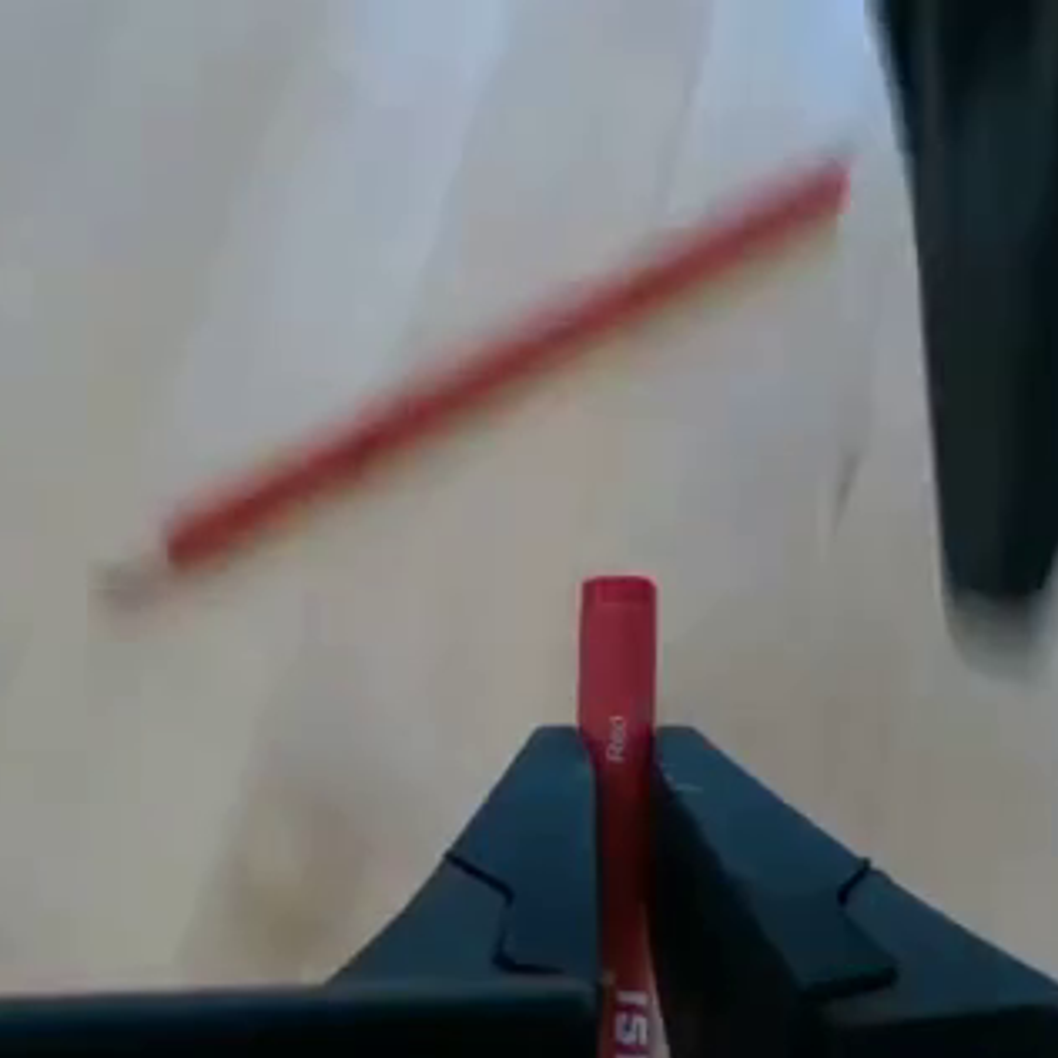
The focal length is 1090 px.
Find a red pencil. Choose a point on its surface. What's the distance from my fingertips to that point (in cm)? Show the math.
Where the fingertips would meet: at (626, 804), depth ≈ 11.0 cm
Red pencil: at (453, 390), depth ≈ 21.3 cm
Ahead = object depth - fingertip depth = 21.3 - 11.0 = 10.3 cm
Right of the fingertips ≈ -2.4 cm
Down from the fingertips ≈ -6.3 cm
Straight-line distance = sqrt(ahead^2 + right^2 + down^2) = sqrt(10.3^2 + (-2.4)^2 + (-6.3)^2) = 12.3 cm
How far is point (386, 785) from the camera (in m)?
0.180
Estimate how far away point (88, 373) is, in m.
0.220
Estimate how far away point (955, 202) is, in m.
0.101
